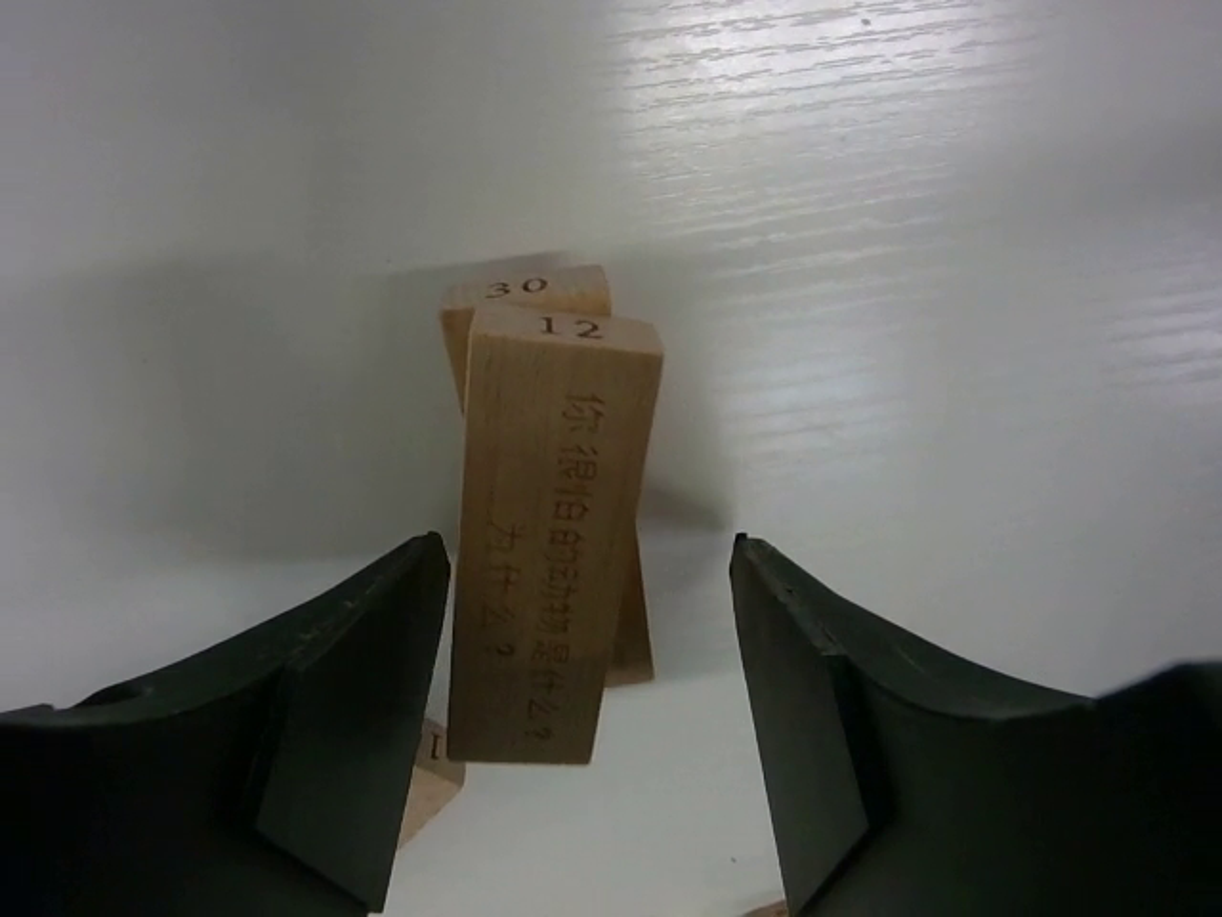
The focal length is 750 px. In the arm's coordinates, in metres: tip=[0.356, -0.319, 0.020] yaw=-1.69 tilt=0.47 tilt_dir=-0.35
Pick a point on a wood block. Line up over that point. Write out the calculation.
Wood block: pixel (562, 386)
Spot straight below the gripper: (584, 552)
Offset right in the image ≈ -0.004 m
Offset up in the image ≈ 0.046 m
Image right, in the arm's axes = (cos(yaw), sin(yaw)) = (cos(-1.69), sin(-1.69)) = (-0.119, -0.993)
Image up, in the arm's axes = (-sin(yaw), cos(yaw)) = (0.993, -0.119)
Move = offset right · image right + offset up · image up = -0.004 · (-0.119, -0.993) + 0.046 · (0.993, -0.119) = (0.046, -0.002) m
Goal = tip + move = (0.356, -0.319) + (0.046, -0.002) = (0.402, -0.321) m
Distance to move = √(0.046² + (-0.002)²) = 0.046 m
Lined up to begin with (within 0.02 m)? 0.046 ≥ 0.02, so no
